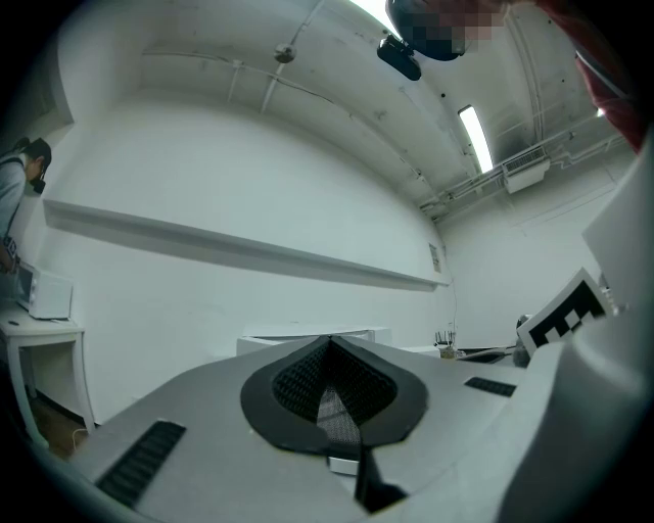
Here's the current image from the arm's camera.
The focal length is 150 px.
Pixel (412, 181) or pixel (260, 256), farther from camera? Use a full sentence. Answer: Out of pixel (412, 181) and pixel (260, 256), the one further from the camera is pixel (412, 181).
Pixel (246, 178) or pixel (393, 250), farther from camera? Use a full sentence. Answer: Out of pixel (246, 178) and pixel (393, 250), the one further from the camera is pixel (393, 250).
Pixel (406, 234) or pixel (222, 258), farther from camera? Use a full sentence. Answer: Out of pixel (406, 234) and pixel (222, 258), the one further from the camera is pixel (406, 234).
Estimate the camera's range to pixel (410, 147). I need it in meters. Use a full sentence. Answer: The picture puts pixel (410, 147) at a depth of 1.83 metres.
